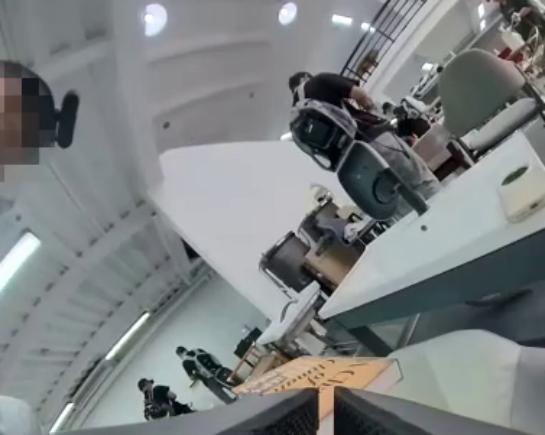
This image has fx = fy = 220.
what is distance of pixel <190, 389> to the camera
3.52m
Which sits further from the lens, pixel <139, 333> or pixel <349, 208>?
pixel <139, 333>
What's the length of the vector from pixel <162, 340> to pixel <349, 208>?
4.46m
